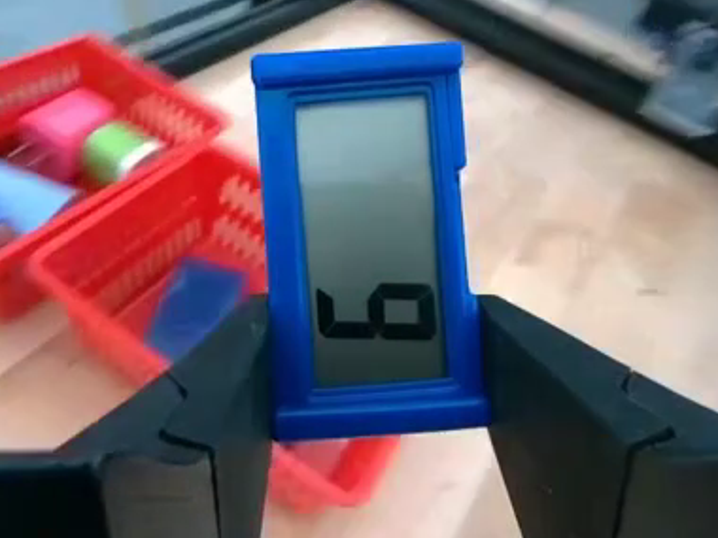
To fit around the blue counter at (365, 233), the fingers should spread 3.2 centimeters.
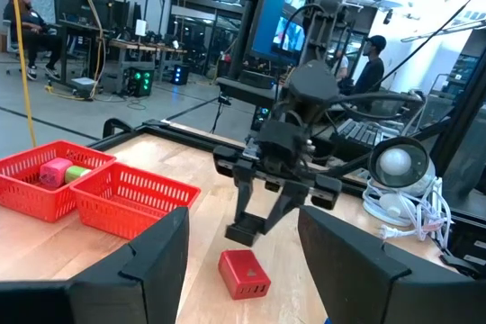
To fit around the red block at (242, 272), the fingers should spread 4.9 centimeters.
